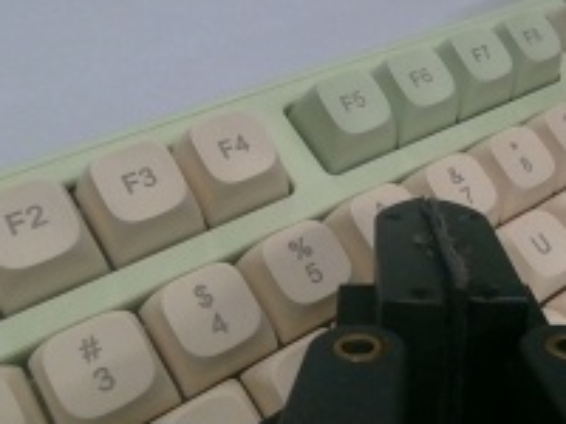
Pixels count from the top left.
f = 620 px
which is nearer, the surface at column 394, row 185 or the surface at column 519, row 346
The surface at column 519, row 346
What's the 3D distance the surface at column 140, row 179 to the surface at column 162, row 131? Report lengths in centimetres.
1.4 cm
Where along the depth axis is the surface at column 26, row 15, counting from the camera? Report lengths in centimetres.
19.1 cm
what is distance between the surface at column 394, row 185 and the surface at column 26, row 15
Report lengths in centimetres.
12.9 cm
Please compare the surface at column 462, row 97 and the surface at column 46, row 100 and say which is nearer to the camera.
The surface at column 462, row 97
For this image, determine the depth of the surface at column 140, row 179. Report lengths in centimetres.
11.2 cm
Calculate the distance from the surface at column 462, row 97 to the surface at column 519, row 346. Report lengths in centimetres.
8.6 cm
